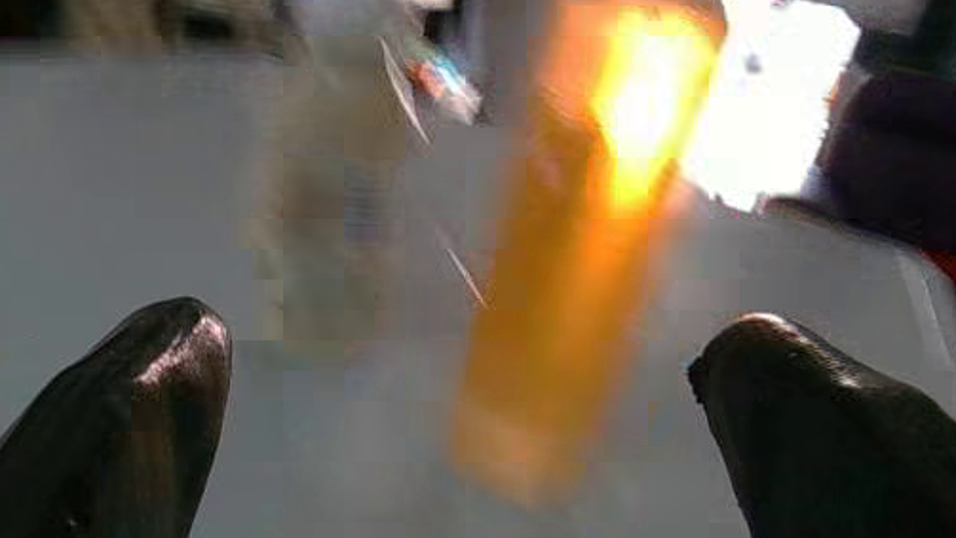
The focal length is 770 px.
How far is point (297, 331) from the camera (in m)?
0.30
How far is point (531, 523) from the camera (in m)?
0.23
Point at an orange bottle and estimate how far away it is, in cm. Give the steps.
Pixel: (567, 232)
Opposite edges: (503, 215), (655, 252)
Size in the image = sqrt((655 - 503)^2 + (252 - 215)^2) = 156 px
Physical size: about 4.8 cm
Depth = focal length * physical size / size in the image = 770 * 4.8 / 156 = 23.7 cm
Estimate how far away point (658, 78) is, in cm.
20.6
